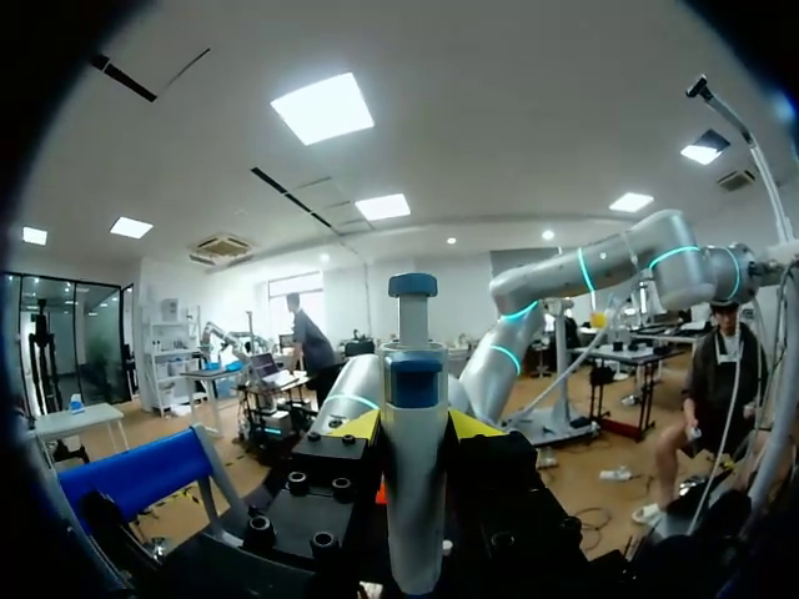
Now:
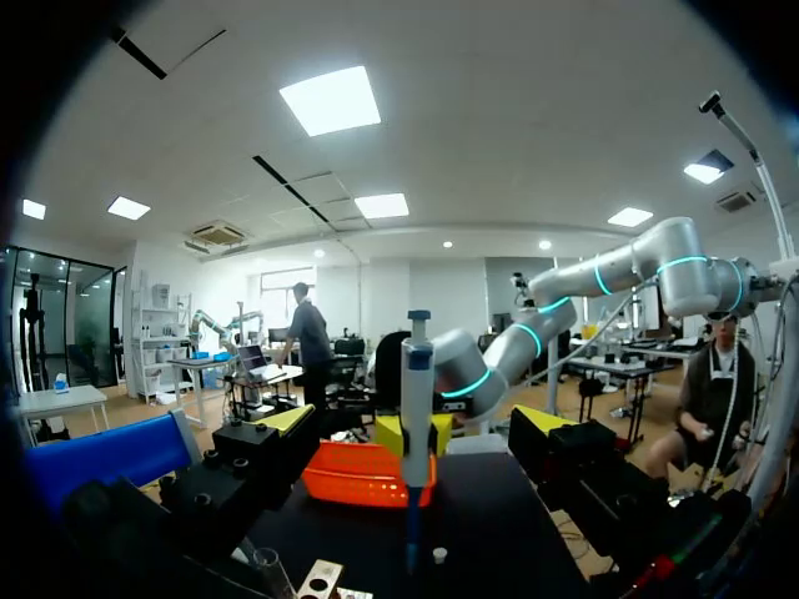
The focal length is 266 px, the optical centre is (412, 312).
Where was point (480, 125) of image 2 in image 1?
[473, 121]
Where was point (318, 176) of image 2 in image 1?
[318, 183]
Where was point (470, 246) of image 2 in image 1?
[473, 241]
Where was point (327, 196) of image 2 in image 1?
[328, 201]
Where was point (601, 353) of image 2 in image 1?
[610, 341]
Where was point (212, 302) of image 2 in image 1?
[221, 313]
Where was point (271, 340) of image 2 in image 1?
[282, 346]
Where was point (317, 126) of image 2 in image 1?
[311, 135]
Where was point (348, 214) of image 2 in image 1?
[350, 217]
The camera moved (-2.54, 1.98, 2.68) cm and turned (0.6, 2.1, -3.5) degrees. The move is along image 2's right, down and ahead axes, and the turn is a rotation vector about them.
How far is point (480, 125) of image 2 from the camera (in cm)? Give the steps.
In image 1: (473, 121)
Lens distortion: too large to triangulate
Depth ~ 167.5 cm
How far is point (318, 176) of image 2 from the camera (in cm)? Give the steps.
In image 1: (318, 183)
Lens distortion: too large to triangulate
Depth ~ 231.3 cm
